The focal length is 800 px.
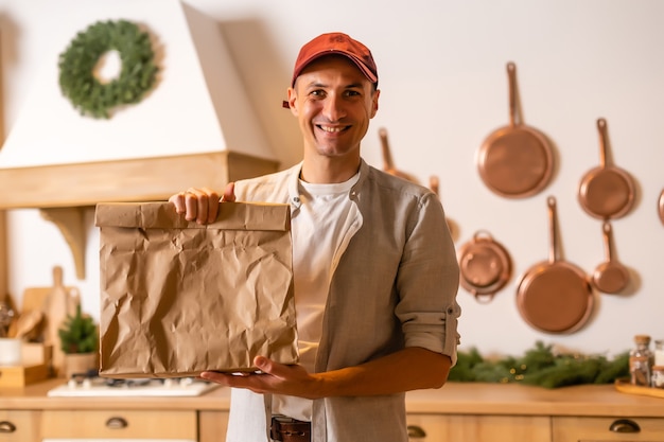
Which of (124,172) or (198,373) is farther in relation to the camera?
(124,172)

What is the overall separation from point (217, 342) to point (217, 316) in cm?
4

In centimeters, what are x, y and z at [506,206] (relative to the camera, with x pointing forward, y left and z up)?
(278, -61, 5)

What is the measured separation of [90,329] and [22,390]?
13.9 inches

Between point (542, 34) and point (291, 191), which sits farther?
point (542, 34)

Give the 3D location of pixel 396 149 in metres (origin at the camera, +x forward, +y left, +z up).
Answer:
(2.86, -0.23, 0.25)

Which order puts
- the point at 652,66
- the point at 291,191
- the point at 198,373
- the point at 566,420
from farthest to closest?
the point at 652,66 > the point at 566,420 > the point at 291,191 > the point at 198,373

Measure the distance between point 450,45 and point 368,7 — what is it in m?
0.33

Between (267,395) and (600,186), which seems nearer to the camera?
(267,395)

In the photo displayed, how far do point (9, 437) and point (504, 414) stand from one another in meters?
1.57

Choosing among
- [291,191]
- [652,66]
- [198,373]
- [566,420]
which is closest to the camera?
[198,373]

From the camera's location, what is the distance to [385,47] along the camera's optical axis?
287cm

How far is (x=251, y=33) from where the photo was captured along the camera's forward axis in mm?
2988

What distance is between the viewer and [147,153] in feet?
8.66

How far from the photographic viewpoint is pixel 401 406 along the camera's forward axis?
1478mm

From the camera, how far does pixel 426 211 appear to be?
4.69ft

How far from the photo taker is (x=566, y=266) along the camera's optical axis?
2.71m

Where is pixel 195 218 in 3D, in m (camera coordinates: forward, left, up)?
(1.28, 0.22, 0.00)

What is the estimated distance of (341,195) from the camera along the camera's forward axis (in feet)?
4.78

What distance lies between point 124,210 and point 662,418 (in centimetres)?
167

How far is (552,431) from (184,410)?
110 centimetres

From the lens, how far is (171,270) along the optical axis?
127 cm

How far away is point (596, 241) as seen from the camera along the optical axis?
271cm
